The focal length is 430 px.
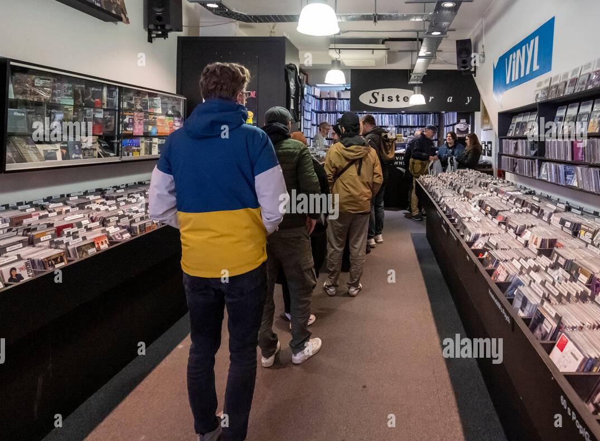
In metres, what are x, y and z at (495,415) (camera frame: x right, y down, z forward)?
(1.08, 1.08, 2.30)

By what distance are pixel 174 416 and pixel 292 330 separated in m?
0.94

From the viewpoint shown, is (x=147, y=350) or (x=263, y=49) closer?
(x=147, y=350)

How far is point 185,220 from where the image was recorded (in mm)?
1880

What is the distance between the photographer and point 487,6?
7148 mm

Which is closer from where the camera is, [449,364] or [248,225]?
[248,225]

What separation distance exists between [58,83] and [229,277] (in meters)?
2.54

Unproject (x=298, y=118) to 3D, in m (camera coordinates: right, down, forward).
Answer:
(-0.03, -1.76, 7.40)

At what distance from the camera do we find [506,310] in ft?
5.94

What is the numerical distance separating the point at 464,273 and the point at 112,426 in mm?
2383

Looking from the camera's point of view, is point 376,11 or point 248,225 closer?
point 248,225

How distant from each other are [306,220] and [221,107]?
104 cm

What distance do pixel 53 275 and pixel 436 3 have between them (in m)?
5.18

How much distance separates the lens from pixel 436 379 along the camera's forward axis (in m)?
2.72

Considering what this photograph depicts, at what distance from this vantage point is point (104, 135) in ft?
13.3

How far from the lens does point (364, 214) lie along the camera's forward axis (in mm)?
4104

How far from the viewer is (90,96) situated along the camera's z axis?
3781 mm

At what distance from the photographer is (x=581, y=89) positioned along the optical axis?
363cm

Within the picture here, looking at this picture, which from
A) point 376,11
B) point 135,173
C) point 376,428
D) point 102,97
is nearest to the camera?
point 376,428

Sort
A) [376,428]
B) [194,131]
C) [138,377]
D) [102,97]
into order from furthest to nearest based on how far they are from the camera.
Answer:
[102,97], [138,377], [376,428], [194,131]

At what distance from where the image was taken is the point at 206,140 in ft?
5.93

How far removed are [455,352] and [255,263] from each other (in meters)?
1.97

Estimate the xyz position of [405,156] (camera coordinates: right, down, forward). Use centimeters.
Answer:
(219, -133, 883)
